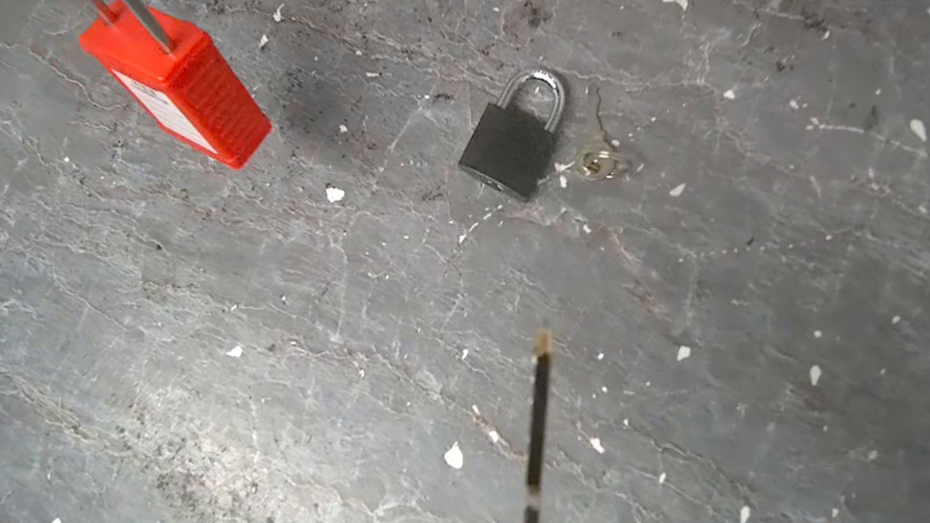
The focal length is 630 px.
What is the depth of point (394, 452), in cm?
24.8
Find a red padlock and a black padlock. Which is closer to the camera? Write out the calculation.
Red padlock: pixel (150, 48), depth: about 18.4 cm
Black padlock: pixel (507, 153), depth: about 25.7 cm
Depths: 18.4 < 25.7
Closer: red padlock
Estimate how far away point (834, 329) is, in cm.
24.8
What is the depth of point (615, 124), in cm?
26.8
